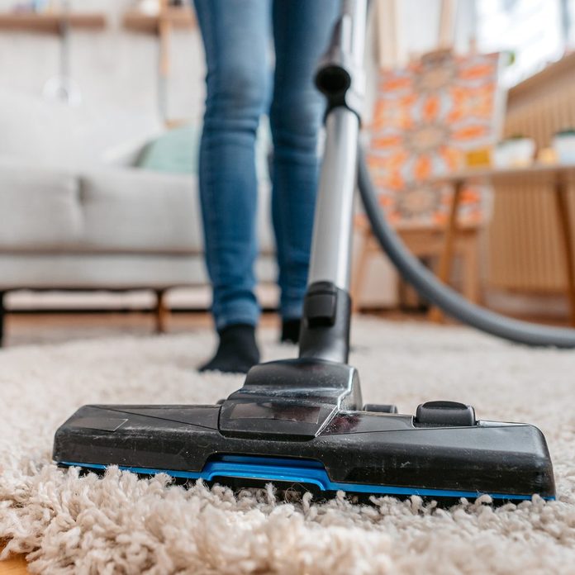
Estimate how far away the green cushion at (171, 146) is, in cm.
203.9
